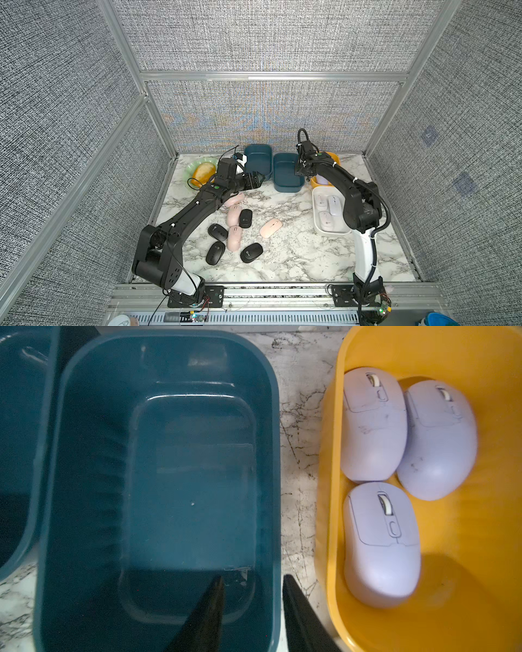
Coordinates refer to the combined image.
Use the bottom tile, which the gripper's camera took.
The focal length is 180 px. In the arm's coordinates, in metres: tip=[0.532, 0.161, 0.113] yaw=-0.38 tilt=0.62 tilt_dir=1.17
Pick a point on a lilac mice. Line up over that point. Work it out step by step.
Lilac mice: at (378, 543)
Going straight down, the gripper lands at: (255, 554)
Error right in the image: about 0.104 m
Error up in the image: about 0.016 m
Image right, in the arm's axes = (cos(yaw), sin(yaw)) = (cos(-0.38), sin(-0.38)) = (0.929, -0.371)
Image up, in the arm's axes = (-sin(yaw), cos(yaw)) = (0.371, 0.929)
Move = error right * image right + error up * image up = 0.104 * (0.929, -0.371) + 0.016 * (0.371, 0.929) = (0.103, -0.024) m
New position = tip + move = (0.532, 0.161) + (0.103, -0.024) = (0.635, 0.137) m
Length of the move = sqrt(0.103^2 + (-0.024)^2) = 0.106 m
Already lined up (within 0.02 m)? 0.106 >= 0.02, so no
